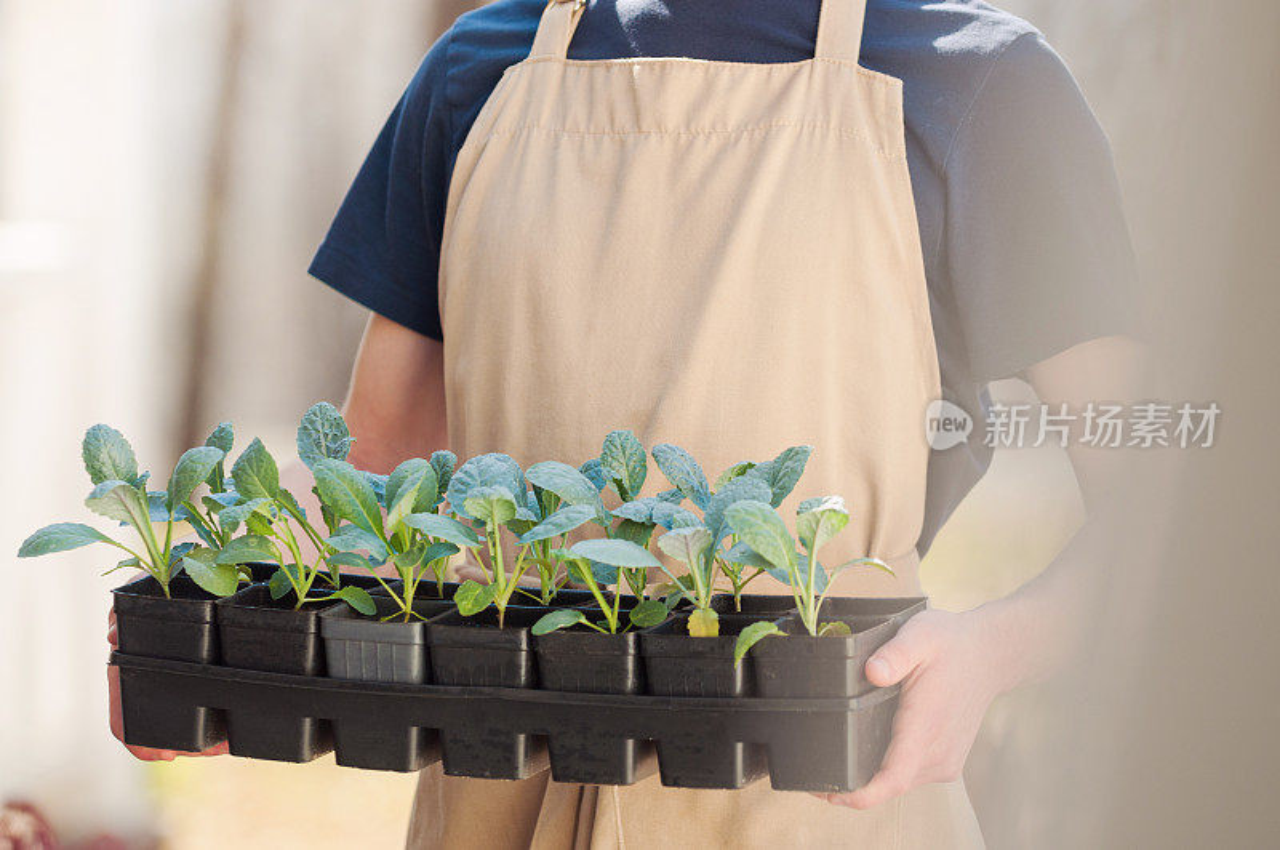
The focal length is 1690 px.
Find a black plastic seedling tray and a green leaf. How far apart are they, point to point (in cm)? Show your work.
Black plastic seedling tray: at (520, 724), depth ≈ 102.9 cm
Green leaf: at (61, 538), depth ≈ 106.7 cm
Offset in the image plane ≈ 31.3 cm
Depth offset = 106.7 - 102.9 = 3.8 cm
Distance = √(offset in the image plane² + depth offset²) = √(31.3² + 3.8²) = 31.5 cm
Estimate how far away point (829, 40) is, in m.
1.266
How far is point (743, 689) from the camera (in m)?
1.007
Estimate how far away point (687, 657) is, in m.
1.005
